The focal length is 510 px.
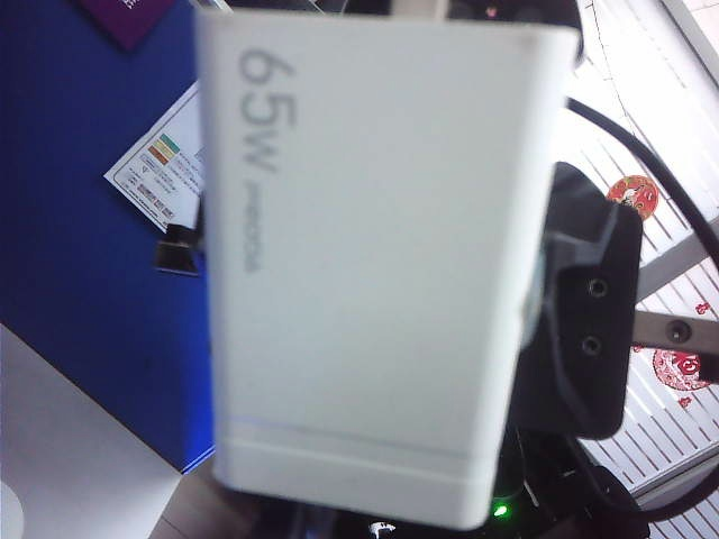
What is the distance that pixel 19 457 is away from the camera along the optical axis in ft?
1.74

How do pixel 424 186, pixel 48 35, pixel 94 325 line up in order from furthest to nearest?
pixel 94 325 > pixel 48 35 > pixel 424 186

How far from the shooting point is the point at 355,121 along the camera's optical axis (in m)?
0.06

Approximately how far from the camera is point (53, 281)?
23.43 inches

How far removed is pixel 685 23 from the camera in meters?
1.59

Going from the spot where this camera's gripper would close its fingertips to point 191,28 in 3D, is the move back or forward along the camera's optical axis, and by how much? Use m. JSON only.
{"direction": "forward", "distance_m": 0.398}

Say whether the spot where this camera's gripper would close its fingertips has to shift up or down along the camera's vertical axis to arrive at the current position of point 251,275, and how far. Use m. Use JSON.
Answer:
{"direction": "up", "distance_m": 0.037}

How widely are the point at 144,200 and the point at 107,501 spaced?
0.34 meters

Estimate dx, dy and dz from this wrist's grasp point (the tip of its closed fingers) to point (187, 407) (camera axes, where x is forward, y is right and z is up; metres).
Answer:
(0.547, -0.219, -0.133)

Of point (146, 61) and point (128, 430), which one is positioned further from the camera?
point (128, 430)

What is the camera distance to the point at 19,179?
55.6cm

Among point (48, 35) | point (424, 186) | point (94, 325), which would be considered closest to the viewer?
point (424, 186)

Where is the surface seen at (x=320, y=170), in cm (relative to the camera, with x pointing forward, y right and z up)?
(6.4, -0.6, 1.3)

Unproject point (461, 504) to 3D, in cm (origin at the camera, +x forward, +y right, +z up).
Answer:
(7.7, 1.4, -3.5)

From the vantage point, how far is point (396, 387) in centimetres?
7.2

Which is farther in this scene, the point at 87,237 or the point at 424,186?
the point at 87,237

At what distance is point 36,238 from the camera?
57.9 centimetres

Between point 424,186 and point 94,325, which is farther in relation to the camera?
point 94,325

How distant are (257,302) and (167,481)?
681 millimetres

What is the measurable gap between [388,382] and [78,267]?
2.019ft

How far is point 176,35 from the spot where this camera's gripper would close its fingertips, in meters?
0.51

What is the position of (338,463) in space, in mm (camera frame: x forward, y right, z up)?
(79, -5, -30)

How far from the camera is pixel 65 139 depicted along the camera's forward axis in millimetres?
538

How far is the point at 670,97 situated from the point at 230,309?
77.83 inches

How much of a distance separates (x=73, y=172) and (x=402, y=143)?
591 millimetres

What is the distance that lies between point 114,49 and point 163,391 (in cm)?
39.1

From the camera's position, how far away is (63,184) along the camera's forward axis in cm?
55.5
